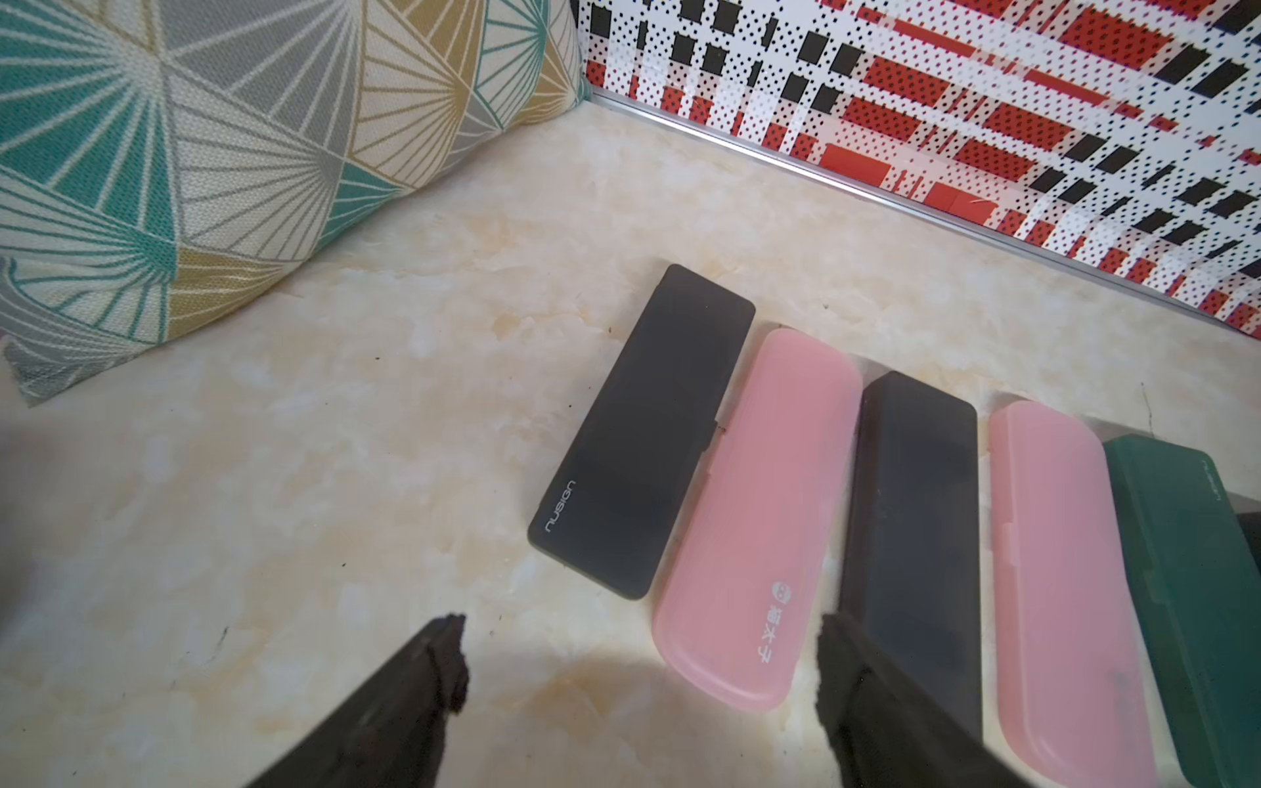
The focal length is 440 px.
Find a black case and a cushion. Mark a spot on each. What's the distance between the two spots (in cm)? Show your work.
Black case: pixel (615, 494), depth ≈ 23.6 cm
Cushion: pixel (207, 132), depth ≈ 18.1 cm
Offset across the image ≈ 22.3 cm
Depth offset = 23.6 − 18.1 = 5.5 cm
Total distance = √(offset across the image² + depth offset²) = √(22.3² + 5.5²) = 23.0 cm
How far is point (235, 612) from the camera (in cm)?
20.7
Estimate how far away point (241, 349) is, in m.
0.257
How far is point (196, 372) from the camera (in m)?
0.248
